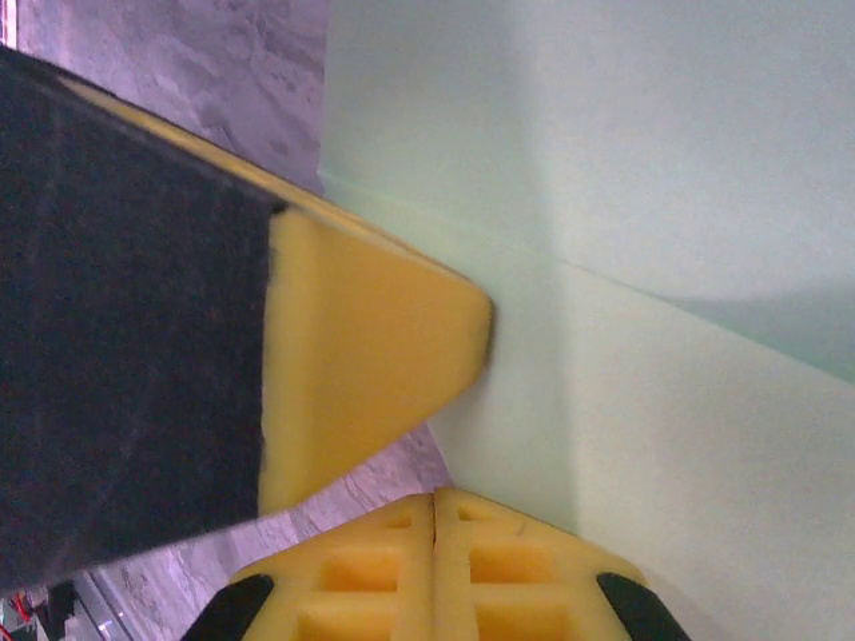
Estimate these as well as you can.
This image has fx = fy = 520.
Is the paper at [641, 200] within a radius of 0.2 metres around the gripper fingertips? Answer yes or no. yes
